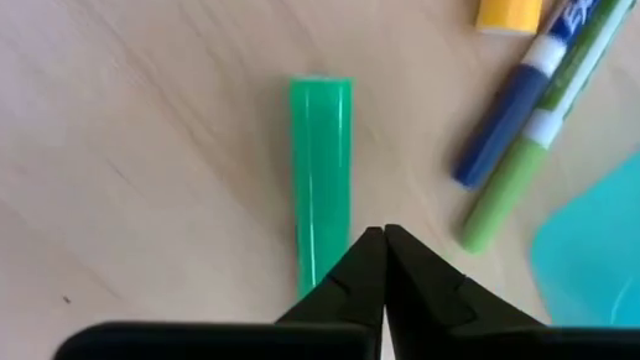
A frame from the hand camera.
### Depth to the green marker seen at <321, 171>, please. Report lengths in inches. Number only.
4.7

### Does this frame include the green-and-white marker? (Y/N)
Y

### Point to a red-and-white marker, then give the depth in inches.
no red-and-white marker in view

